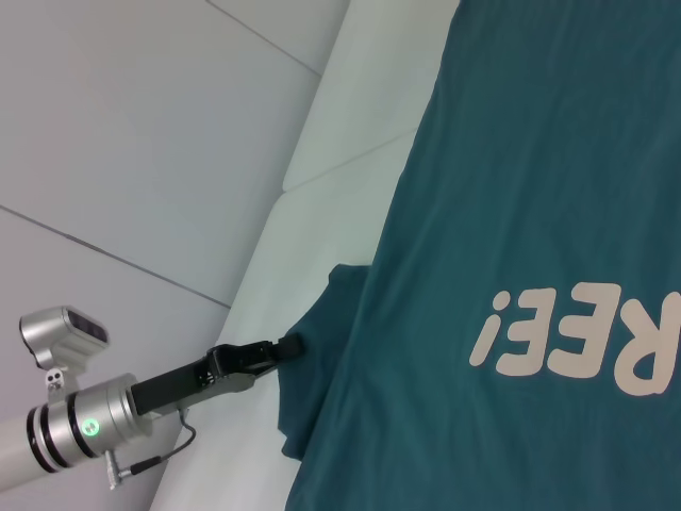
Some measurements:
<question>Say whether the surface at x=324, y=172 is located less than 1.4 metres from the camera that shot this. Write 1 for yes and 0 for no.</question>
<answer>1</answer>
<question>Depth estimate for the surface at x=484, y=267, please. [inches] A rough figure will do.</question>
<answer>Approx. 17 inches.</answer>
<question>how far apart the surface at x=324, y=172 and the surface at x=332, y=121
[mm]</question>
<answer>Approx. 91 millimetres.</answer>
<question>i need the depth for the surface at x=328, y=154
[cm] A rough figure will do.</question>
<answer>Approx. 80 centimetres.</answer>
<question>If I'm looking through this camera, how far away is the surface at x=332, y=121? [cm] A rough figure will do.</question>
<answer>Approx. 84 centimetres.</answer>
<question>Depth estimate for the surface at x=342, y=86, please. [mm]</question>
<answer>Approx. 865 millimetres.</answer>
